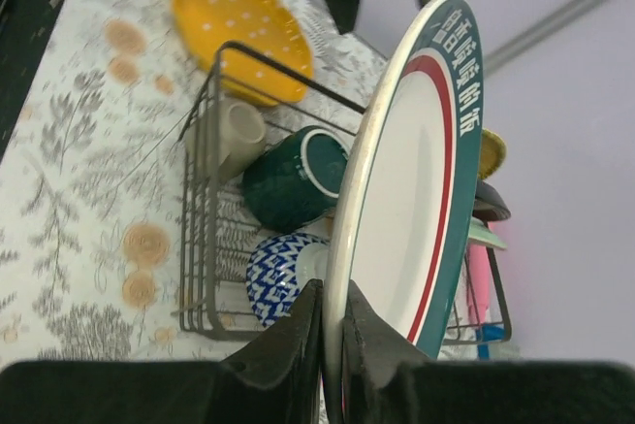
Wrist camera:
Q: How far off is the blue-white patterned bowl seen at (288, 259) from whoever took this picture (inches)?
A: About 15.1 in.
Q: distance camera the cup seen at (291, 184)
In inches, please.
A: About 15.0 in.
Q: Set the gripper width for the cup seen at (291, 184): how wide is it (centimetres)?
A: About 7.9 cm.
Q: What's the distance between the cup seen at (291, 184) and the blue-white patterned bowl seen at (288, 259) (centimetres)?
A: About 6.8 cm.
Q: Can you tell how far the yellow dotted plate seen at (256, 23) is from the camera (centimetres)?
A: About 54.1 cm.
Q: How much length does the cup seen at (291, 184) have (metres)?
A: About 0.112 m.
